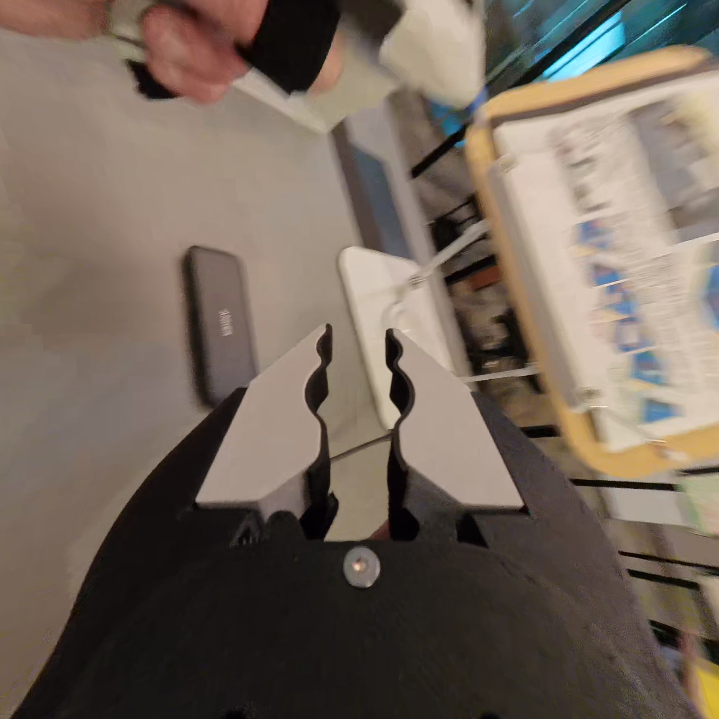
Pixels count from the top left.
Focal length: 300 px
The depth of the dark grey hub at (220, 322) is 22.3cm.
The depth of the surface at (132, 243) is 20.3cm.
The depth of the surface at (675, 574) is 457.3cm.
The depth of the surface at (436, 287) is 49.2cm.
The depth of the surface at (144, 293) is 20.0cm.
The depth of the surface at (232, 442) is 7.6cm.
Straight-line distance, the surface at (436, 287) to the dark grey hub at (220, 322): 36.4cm.
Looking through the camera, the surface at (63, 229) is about 18.0cm away.
